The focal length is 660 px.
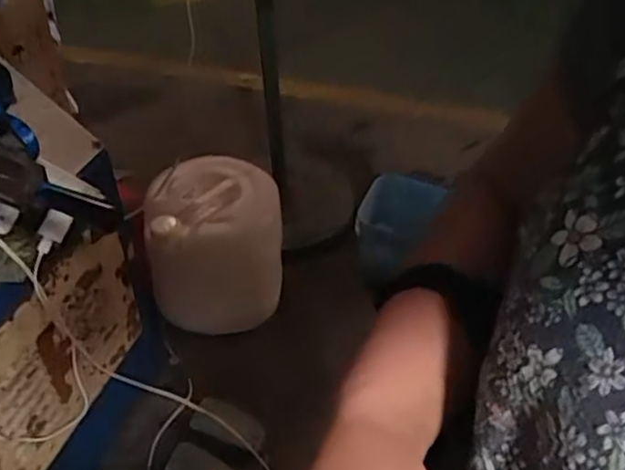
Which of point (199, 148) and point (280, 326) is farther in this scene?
point (199, 148)

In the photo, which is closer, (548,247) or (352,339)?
(548,247)

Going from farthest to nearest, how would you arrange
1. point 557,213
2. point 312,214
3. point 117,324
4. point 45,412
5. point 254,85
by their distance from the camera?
point 254,85 → point 312,214 → point 117,324 → point 45,412 → point 557,213

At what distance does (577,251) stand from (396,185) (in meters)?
1.442

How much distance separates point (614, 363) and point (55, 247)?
2.651 ft

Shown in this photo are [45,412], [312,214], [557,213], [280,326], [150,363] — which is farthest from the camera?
[312,214]

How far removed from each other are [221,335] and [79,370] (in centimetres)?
49.3

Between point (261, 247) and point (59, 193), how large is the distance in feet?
2.843

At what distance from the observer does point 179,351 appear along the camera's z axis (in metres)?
1.411

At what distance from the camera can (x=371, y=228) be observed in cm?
164.0

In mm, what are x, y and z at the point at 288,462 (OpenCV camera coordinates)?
(-46, 429, 1250)

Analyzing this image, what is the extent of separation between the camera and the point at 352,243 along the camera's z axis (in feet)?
5.644

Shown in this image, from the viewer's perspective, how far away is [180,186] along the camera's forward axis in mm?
1409

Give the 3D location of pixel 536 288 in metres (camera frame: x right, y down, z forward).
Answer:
(0.088, 0.021, 0.259)

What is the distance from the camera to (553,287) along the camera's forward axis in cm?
25.1

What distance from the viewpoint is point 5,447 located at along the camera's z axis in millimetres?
916

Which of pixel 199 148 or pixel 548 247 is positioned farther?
pixel 199 148

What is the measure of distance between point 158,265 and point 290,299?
1.285 feet

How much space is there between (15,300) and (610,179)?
2.681 feet

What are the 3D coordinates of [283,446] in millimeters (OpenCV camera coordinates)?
(-55, 407, 1271)

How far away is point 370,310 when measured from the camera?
171.5 centimetres

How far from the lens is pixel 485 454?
28.3 cm

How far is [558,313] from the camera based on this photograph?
0.811 feet
